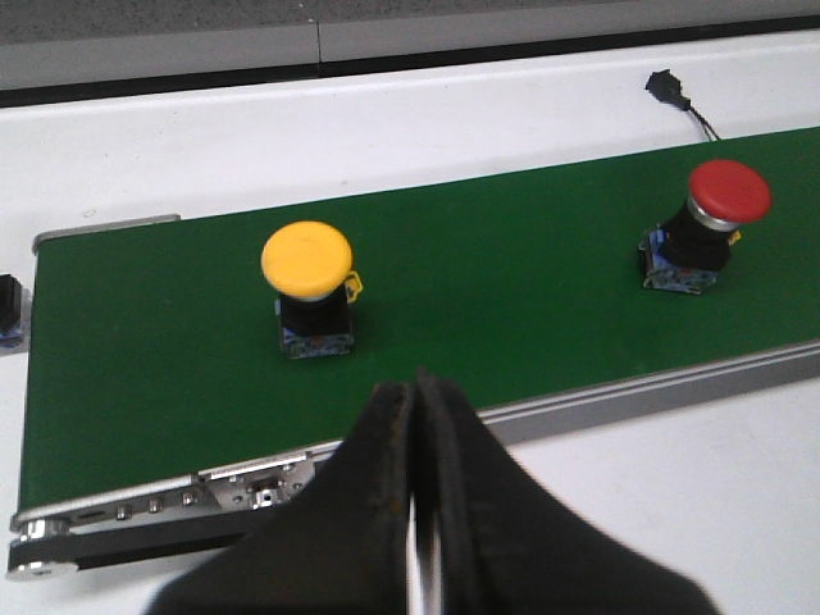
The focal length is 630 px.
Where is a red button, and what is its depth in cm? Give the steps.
Position in the image: (730, 191)
Endpoints: (691, 191), (769, 191)
Span in pixels = 769 - 691 = 78 px
Physical span ~ 3.6 cm
Distance from the camera = focal length * physical span / span in pixels = 630 * 3.6 / 78 = 29.1 cm
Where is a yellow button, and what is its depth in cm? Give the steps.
Position in the image: (305, 256)
Endpoints: (262, 260), (351, 260)
Span in pixels = 351 - 262 = 89 px
Physical span ~ 3.8 cm
Distance from the camera = focal length * physical span / span in pixels = 630 * 3.8 / 89 = 26.9 cm
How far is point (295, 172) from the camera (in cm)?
47.3
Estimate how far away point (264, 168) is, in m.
0.473
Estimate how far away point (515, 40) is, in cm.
55.1
